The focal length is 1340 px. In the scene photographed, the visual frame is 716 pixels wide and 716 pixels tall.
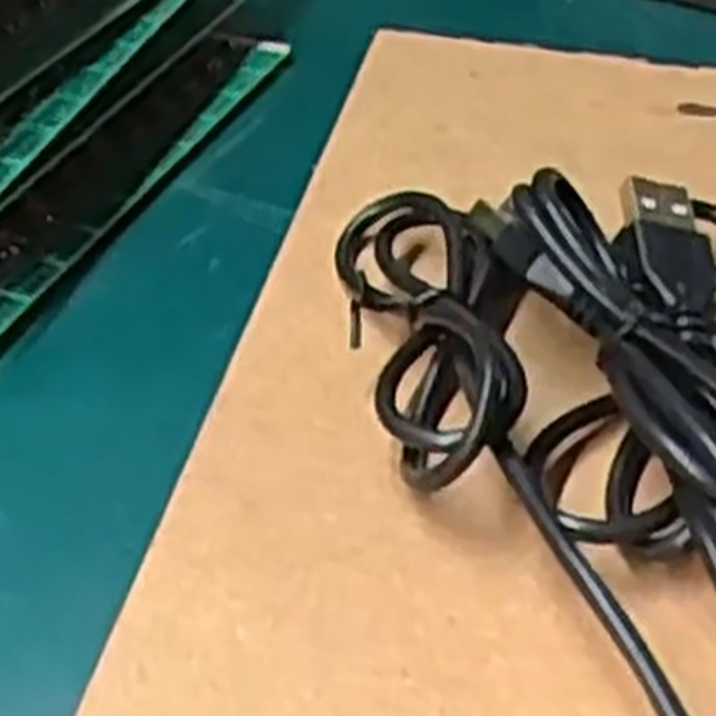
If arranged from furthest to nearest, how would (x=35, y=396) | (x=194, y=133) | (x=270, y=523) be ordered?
1. (x=194, y=133)
2. (x=35, y=396)
3. (x=270, y=523)

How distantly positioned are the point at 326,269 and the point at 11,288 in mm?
82

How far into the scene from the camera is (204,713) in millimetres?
188

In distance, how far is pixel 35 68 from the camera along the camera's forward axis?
0.310m

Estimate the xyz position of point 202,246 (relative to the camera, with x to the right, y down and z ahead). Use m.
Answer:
(-0.037, -0.027, 0.317)

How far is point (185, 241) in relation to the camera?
0.318m

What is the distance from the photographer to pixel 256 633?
0.648 feet

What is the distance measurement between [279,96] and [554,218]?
0.539 feet

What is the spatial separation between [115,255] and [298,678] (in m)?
0.142

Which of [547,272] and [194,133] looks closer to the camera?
[547,272]

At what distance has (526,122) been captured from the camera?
0.298 m

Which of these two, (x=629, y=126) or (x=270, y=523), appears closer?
(x=270, y=523)

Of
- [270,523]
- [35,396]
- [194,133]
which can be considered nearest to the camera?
[270,523]

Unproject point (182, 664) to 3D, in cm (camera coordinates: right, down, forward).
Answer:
(-2.5, 4.2, 19.3)

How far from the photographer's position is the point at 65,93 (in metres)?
0.304

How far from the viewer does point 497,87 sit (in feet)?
1.012

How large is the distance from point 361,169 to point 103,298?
0.065 meters

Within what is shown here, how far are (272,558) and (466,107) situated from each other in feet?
0.444

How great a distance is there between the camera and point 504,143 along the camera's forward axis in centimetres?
29.2

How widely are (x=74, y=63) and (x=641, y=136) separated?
0.135 m

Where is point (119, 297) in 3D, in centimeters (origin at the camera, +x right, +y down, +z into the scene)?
(-5.3, -1.4, 29.7)

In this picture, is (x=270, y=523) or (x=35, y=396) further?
(x=35, y=396)

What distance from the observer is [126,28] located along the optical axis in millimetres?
327
